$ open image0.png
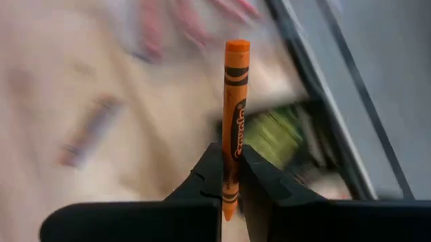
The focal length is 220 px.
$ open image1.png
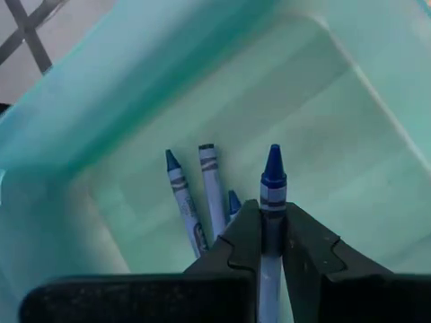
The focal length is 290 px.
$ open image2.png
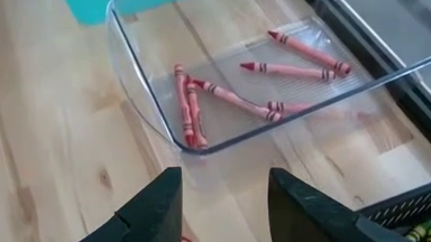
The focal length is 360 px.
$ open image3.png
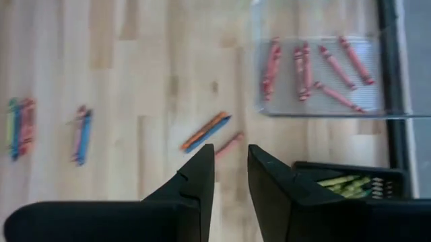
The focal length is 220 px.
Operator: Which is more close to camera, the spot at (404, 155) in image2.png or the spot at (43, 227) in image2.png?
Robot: The spot at (43, 227) in image2.png
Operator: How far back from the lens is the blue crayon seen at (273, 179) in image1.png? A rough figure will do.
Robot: 10 cm
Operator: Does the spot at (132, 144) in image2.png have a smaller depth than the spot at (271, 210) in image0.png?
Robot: No
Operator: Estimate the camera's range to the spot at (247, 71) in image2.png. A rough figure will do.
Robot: 37 cm
